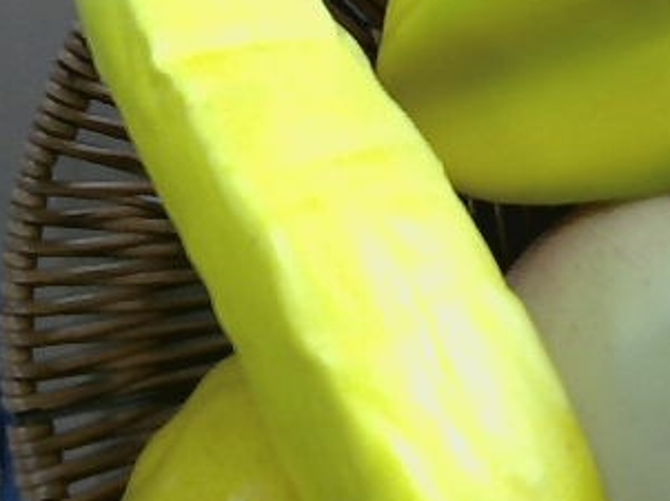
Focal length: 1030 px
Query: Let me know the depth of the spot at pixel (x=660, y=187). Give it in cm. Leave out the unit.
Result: 15.4
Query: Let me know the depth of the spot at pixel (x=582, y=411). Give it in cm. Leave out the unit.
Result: 15.2
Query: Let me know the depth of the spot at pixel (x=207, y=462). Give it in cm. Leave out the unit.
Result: 16.8
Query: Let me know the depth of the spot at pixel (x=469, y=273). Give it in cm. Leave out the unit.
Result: 13.8
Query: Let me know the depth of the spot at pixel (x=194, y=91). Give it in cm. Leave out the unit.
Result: 14.4
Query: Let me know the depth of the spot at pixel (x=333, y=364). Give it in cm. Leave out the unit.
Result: 13.2
